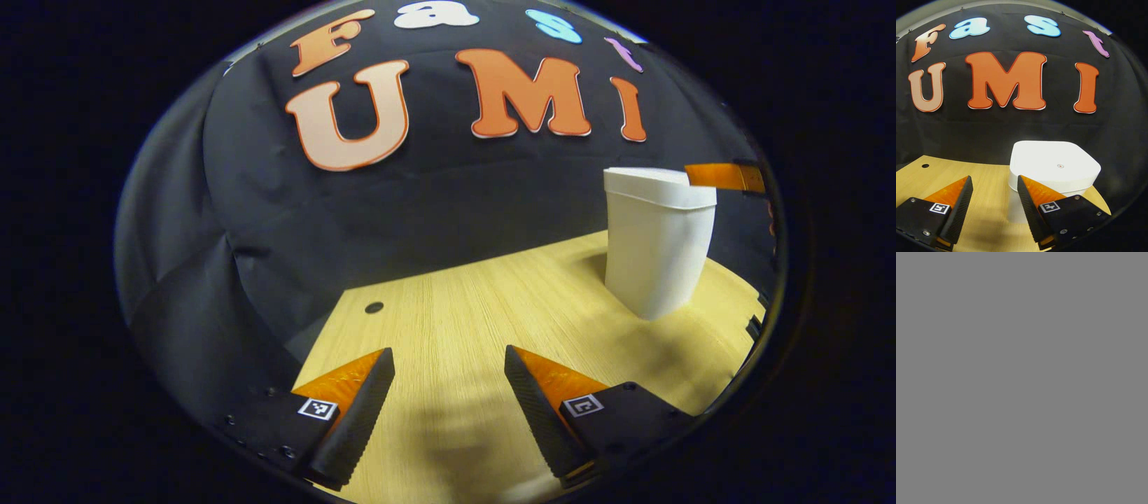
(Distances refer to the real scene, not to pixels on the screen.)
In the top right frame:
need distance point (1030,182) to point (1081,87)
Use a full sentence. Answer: A string stretched from point (1030,182) to point (1081,87) would measure 54.1 cm.
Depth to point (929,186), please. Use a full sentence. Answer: From where the picture was taken, point (929,186) is about 32.2 cm away.
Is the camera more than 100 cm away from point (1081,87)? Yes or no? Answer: no
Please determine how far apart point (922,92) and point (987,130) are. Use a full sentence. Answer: In the real scene, point (922,92) and point (987,130) are separated by 45.4 cm, point to point.
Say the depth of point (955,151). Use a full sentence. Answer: The estimated depth of point (955,151) from the camera is 57.2 cm.
